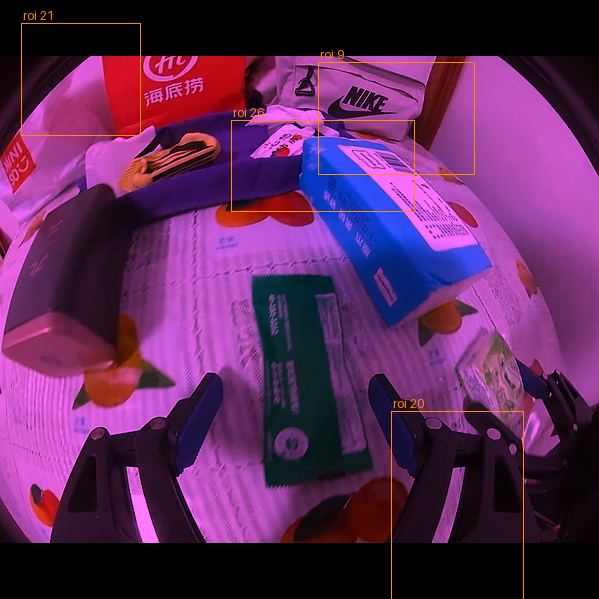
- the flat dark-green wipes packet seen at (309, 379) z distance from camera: 12.4 centimeters
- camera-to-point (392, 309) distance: 13.2 centimeters
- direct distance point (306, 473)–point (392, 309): 10.8 centimeters
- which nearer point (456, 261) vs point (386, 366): Point (456, 261)
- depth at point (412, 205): 11.9 centimeters
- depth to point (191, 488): 9.0 centimeters
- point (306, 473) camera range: 10.2 centimeters
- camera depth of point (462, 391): 13.0 centimeters
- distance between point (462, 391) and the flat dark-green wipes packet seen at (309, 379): 11.7 centimeters
